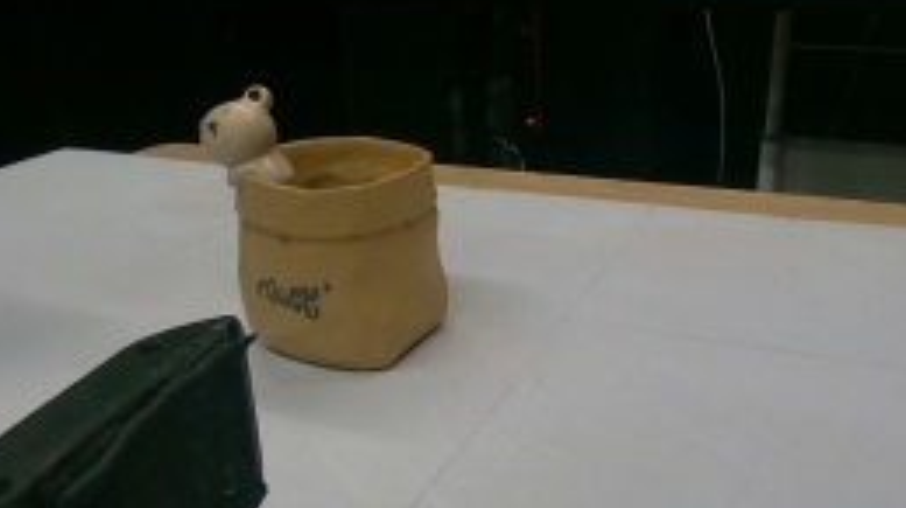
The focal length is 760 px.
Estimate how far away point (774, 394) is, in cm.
28.1
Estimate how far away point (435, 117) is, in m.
1.688
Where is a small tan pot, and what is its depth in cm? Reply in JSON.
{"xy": [344, 289], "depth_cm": 28.6}
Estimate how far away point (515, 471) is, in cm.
24.8
